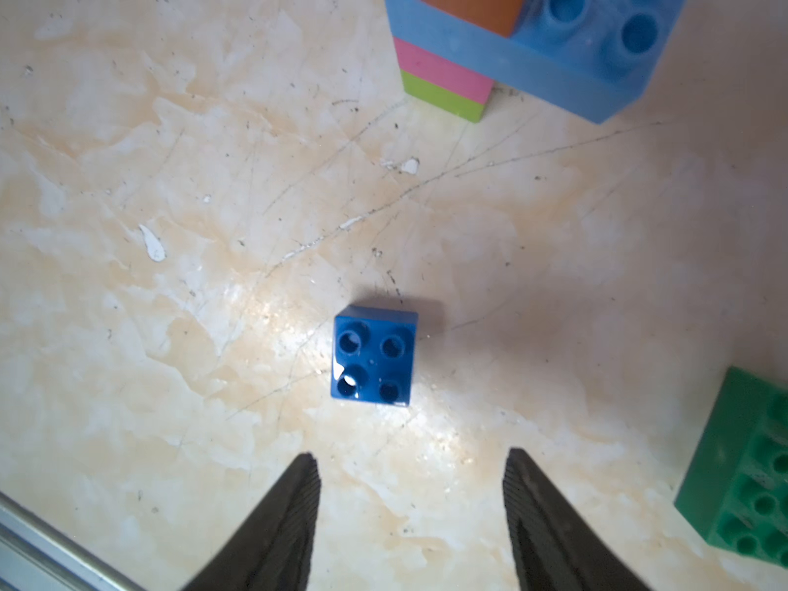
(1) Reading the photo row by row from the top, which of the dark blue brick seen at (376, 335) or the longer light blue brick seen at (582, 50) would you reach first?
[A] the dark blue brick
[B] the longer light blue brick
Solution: B
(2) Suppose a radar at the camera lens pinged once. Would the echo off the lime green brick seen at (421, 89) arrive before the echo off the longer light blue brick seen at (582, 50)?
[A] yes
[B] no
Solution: B
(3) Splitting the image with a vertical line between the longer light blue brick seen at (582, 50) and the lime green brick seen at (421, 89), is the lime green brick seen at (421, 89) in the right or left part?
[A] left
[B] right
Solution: A
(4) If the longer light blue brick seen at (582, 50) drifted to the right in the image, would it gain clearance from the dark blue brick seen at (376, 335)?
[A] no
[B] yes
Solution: B
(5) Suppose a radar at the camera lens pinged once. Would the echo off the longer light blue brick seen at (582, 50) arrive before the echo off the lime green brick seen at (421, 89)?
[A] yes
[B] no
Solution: A
